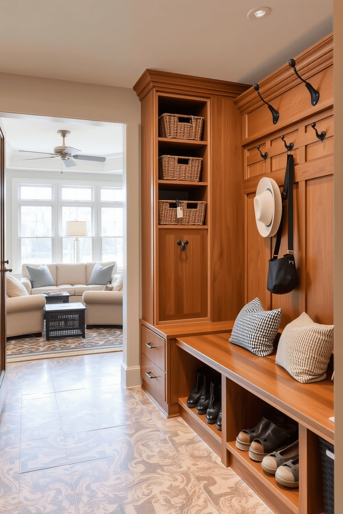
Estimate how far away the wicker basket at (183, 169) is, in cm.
307.0
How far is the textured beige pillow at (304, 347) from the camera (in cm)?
190.7
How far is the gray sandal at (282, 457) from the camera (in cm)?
178.9
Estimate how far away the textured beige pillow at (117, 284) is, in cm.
601.2
